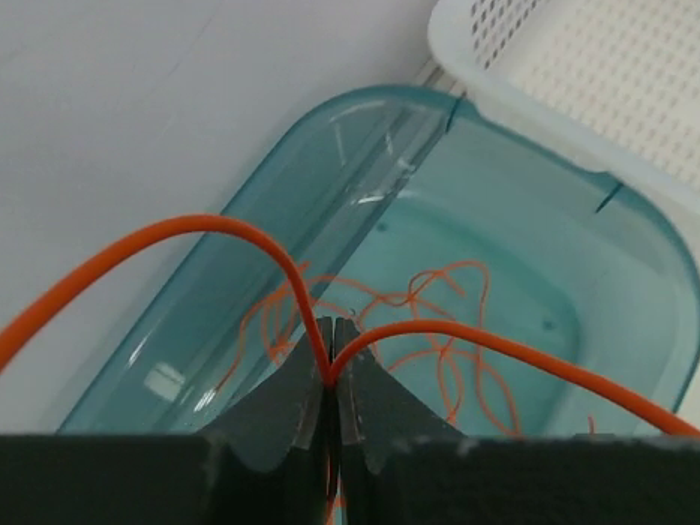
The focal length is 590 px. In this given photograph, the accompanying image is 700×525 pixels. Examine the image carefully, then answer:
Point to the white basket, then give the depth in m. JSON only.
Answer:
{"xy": [636, 60], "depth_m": 0.436}

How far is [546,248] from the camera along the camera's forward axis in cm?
38.0

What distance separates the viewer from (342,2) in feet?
1.083

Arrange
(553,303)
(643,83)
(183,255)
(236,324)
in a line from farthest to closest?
(643,83) > (553,303) > (236,324) > (183,255)

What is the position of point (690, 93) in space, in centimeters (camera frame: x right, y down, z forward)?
(24.5, -12.1, 42.4)

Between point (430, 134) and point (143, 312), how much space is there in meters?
0.201

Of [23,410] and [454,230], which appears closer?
[23,410]

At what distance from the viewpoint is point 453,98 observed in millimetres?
345

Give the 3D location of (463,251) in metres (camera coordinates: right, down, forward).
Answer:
(0.077, -0.008, 0.401)

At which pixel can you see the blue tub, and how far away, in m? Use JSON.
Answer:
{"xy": [352, 120], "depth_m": 0.354}

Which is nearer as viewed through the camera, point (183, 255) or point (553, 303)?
point (183, 255)

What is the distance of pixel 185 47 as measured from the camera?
245 mm

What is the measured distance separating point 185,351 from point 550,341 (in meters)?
0.227

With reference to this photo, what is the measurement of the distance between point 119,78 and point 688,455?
9.22 inches

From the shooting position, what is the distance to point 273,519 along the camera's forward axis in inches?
1.88

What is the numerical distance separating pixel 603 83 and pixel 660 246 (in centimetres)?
17.2

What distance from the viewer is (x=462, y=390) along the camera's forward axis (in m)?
0.371

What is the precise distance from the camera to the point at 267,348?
381 millimetres

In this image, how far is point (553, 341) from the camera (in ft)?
1.239
